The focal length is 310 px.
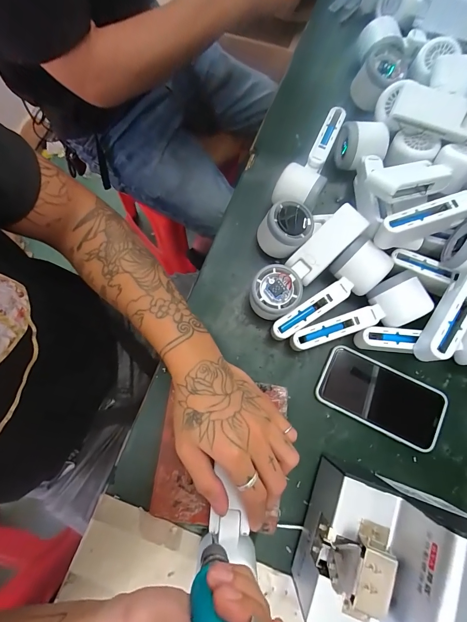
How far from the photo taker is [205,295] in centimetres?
41.1

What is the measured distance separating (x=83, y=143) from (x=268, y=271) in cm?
54.2

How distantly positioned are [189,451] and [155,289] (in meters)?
0.166

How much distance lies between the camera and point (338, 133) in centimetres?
42.0

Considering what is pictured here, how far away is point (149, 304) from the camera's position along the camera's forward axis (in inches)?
12.59

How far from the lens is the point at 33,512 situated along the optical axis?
41.70 inches

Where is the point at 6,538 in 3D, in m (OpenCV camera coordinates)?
(-0.649, 0.651, 0.872)

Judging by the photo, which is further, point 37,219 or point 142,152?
point 142,152

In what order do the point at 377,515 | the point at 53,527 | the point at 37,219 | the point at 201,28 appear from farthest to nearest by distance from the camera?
1. the point at 53,527
2. the point at 201,28
3. the point at 37,219
4. the point at 377,515

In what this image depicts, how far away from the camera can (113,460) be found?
1.653 feet

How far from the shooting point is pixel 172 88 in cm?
63.3

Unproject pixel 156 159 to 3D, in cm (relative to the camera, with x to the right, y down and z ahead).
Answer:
(-15.4, -30.2, 60.7)

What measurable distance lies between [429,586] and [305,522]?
14.0 cm

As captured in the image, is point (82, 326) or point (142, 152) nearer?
point (82, 326)

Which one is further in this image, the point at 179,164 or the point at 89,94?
the point at 179,164

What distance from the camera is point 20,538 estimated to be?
882 mm

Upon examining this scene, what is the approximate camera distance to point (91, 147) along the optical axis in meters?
0.631

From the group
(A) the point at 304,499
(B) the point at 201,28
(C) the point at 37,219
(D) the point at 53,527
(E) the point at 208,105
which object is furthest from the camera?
(D) the point at 53,527

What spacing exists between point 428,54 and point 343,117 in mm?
153

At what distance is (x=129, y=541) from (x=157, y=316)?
254 mm

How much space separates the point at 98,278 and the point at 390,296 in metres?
0.334

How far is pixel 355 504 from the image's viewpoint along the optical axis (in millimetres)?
279

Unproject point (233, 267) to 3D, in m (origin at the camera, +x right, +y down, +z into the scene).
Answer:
(0.000, -0.060, 0.418)
